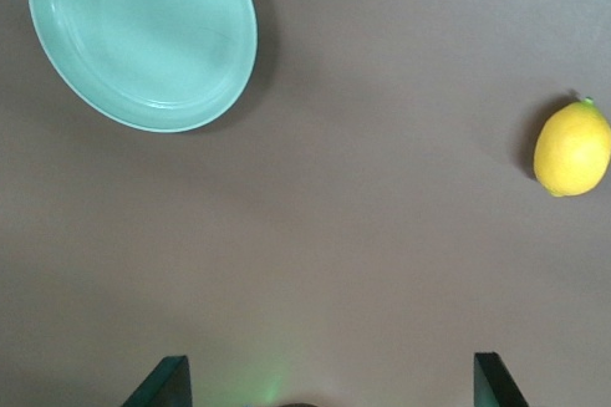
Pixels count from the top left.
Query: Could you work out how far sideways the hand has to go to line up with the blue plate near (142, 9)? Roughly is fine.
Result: Roughly 19 cm to the left.
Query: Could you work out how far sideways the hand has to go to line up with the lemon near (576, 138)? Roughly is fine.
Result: Roughly 19 cm to the right.
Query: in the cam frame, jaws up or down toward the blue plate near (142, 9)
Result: Go up.
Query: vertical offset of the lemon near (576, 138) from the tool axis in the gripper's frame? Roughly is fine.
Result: The lemon near (576, 138) is 7 cm up.
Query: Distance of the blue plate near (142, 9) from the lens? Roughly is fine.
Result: The depth is 43 cm.
